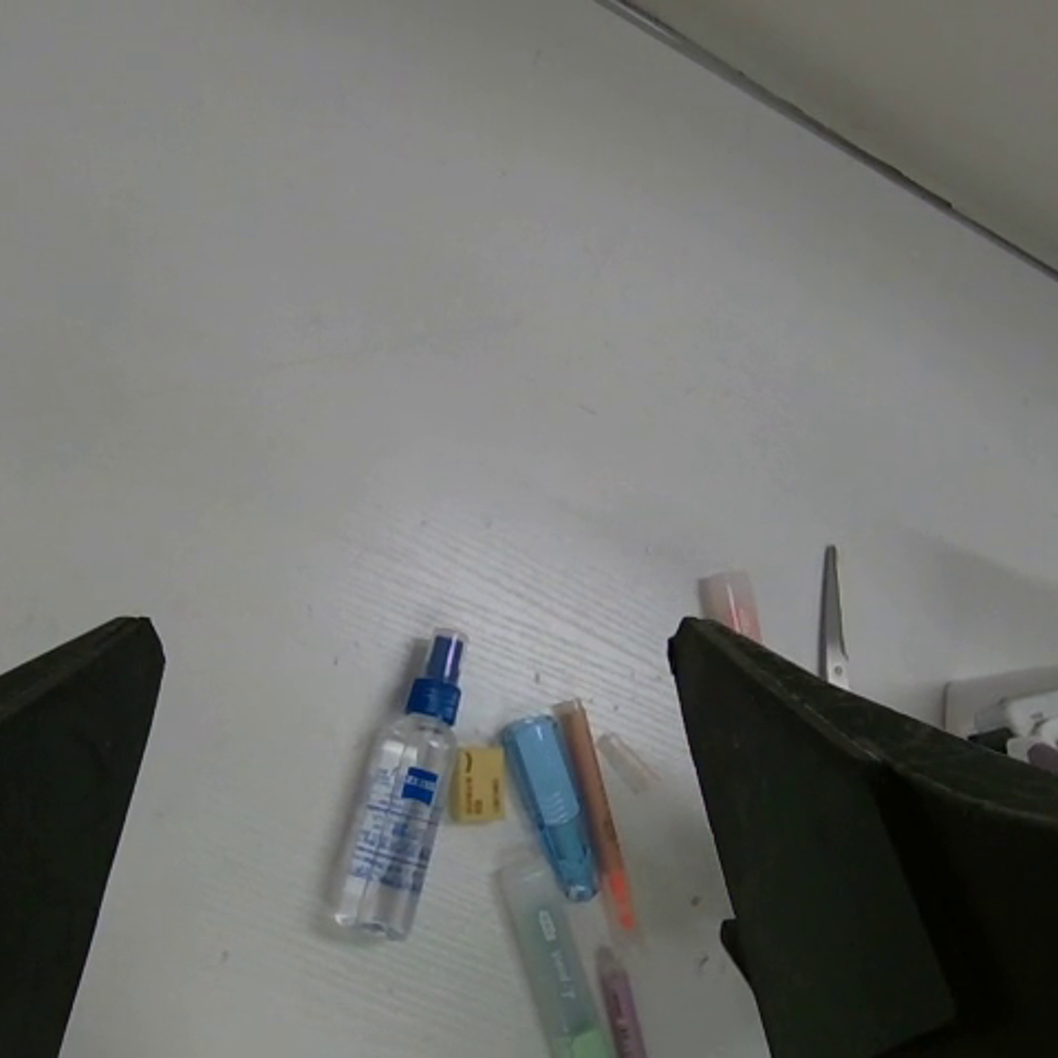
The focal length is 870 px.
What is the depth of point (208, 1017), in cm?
34.0
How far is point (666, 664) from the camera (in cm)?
43.9
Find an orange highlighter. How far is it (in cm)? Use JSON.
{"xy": [571, 717], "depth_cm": 40.9}
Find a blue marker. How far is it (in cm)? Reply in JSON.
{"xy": [538, 761], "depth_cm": 39.2}
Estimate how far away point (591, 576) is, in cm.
44.0
